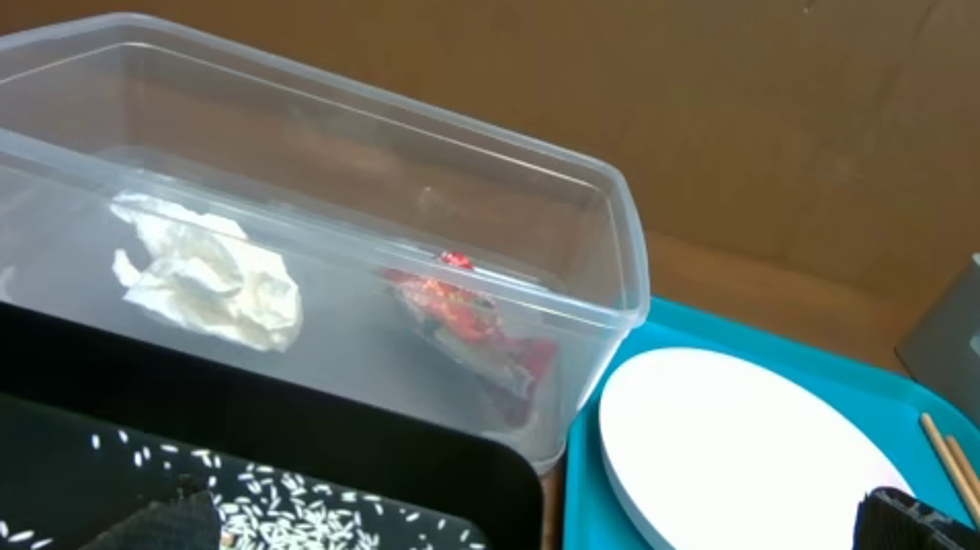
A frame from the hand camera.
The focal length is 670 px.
In the photo, the white tissue at (216, 286) is found to the left of the gripper.
The distance between the lens and the white tissue at (216, 286) is 27.4 cm.
The left/right displacement of the chopstick at (968, 483) relative to the tool tip is 27.9 cm to the right.
